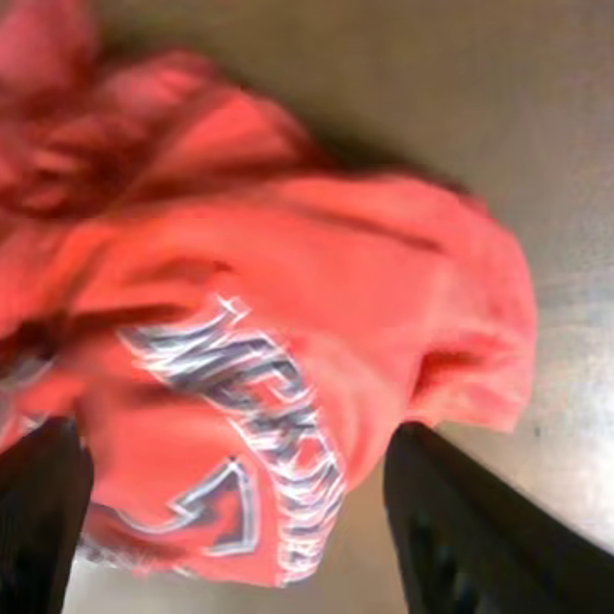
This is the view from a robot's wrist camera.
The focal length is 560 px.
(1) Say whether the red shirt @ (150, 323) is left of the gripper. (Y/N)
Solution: Y
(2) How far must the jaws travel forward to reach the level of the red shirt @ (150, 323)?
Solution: 11.3 cm
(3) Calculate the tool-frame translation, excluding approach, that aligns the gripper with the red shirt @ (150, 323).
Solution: 3.2 cm left / 2.0 cm down
